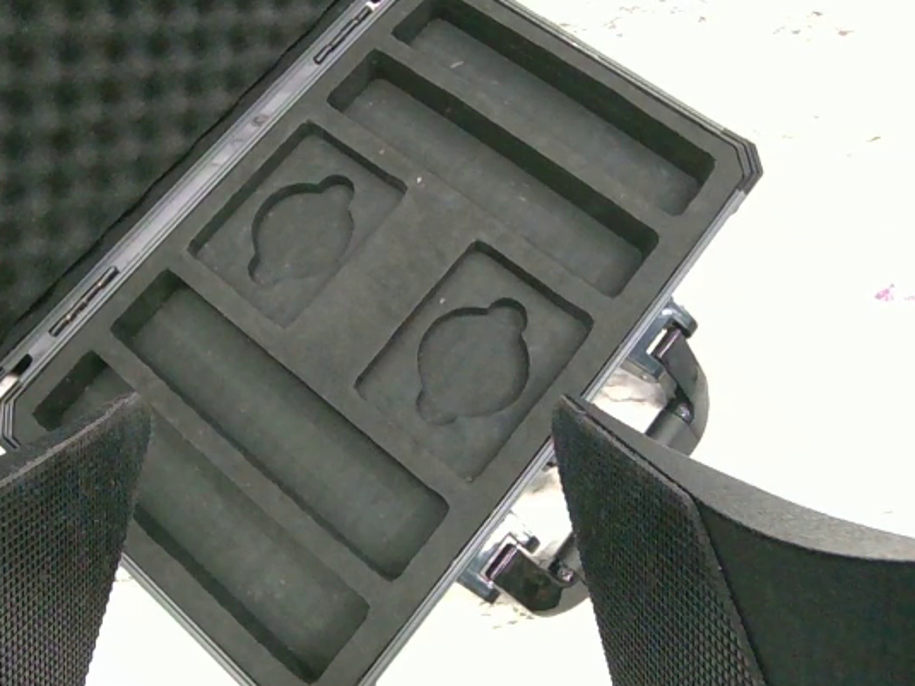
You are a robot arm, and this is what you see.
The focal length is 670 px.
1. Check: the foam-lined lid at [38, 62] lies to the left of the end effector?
Yes
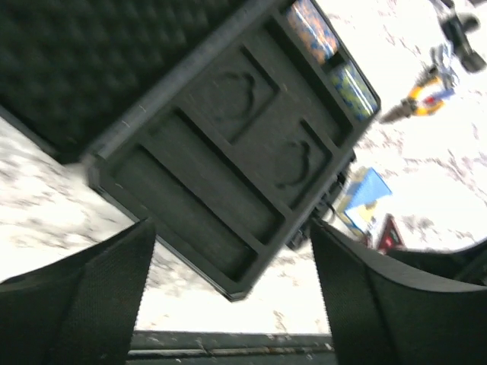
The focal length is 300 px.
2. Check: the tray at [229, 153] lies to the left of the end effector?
Yes
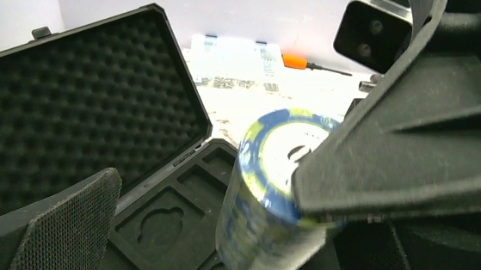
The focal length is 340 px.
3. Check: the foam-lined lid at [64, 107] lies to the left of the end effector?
Yes
